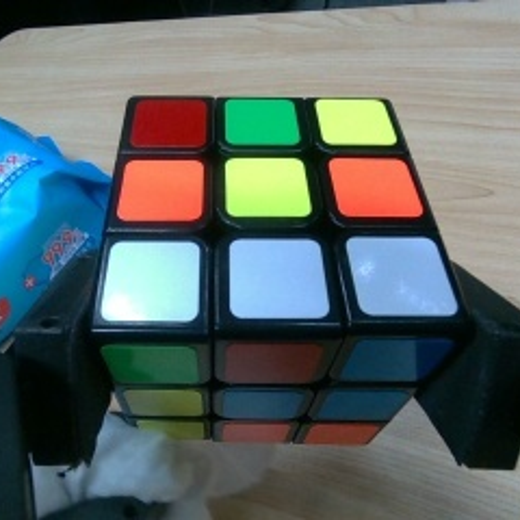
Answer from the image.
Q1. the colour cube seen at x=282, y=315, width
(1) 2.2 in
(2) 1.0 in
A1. 1

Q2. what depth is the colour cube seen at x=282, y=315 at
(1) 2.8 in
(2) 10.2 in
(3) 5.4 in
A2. 1

